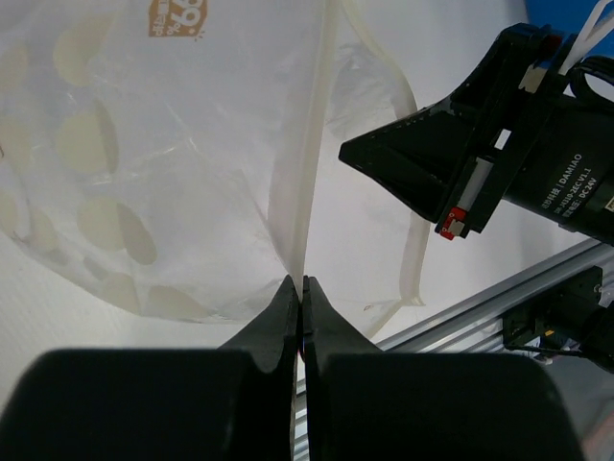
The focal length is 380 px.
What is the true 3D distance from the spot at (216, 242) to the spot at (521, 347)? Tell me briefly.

approx 19.4in

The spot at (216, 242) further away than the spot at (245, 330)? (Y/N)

Y

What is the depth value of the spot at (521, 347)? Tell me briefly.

About 22.4in.

